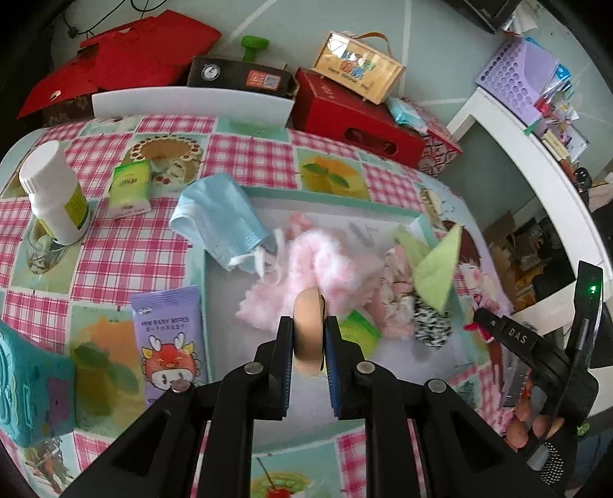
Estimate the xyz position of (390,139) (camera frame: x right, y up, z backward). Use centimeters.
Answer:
(20.6, 30.1, -48.7)

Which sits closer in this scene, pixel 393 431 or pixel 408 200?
pixel 393 431

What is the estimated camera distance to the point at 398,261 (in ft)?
0.80

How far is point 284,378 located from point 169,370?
0.12m

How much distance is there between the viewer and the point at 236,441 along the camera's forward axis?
4.4 centimetres

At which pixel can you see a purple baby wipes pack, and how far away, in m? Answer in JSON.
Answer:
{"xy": [167, 337], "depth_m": 0.152}

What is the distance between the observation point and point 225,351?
174 mm

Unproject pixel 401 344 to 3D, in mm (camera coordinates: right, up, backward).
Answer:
(107, -90, -236)

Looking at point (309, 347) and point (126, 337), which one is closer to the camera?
point (309, 347)

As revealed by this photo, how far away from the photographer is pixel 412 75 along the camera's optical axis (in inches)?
20.54

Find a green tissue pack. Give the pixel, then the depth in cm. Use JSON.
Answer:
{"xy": [128, 188], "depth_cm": 18.4}

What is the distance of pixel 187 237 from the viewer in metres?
0.17

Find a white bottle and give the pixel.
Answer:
(54, 195)

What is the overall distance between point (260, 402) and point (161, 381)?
0.12m

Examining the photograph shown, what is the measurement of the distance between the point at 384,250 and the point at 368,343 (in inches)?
5.46

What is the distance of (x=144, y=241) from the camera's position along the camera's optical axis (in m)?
0.19

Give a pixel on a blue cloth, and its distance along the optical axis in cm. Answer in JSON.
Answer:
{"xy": [220, 222], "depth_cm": 17.9}

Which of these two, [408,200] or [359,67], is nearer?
[408,200]

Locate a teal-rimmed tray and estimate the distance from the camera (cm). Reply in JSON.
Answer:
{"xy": [313, 197], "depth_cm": 25.9}

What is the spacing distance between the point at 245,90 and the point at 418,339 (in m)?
0.47

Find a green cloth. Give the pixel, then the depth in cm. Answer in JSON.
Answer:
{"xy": [437, 268], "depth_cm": 21.6}

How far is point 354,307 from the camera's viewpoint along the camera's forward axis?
0.680ft

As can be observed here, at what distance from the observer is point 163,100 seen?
0.928 feet
